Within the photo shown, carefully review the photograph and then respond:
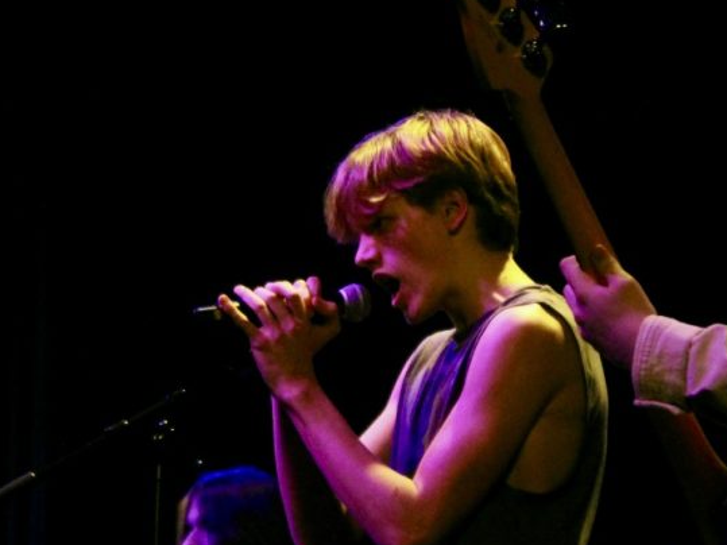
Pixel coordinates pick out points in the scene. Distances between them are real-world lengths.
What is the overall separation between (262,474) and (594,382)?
2.06 meters

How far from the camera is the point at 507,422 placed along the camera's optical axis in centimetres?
261

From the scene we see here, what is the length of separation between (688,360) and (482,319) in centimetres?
91

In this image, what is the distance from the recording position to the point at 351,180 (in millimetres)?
2943

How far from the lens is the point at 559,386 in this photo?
2685 mm

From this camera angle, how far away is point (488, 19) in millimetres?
2742

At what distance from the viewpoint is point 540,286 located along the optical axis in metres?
2.86

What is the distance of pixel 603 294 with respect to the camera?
2.19 meters

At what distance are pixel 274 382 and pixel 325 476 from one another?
0.18m

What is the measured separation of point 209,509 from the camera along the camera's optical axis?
4.56m

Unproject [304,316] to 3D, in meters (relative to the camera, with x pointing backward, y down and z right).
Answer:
(-2.74, 0.07, -0.10)

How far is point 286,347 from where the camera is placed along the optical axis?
2.73 metres

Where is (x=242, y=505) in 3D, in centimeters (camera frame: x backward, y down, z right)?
(-452, 64, -33)

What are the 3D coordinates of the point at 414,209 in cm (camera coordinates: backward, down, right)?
(-288, -11, 9)

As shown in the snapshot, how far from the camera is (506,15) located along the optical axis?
2.77 metres
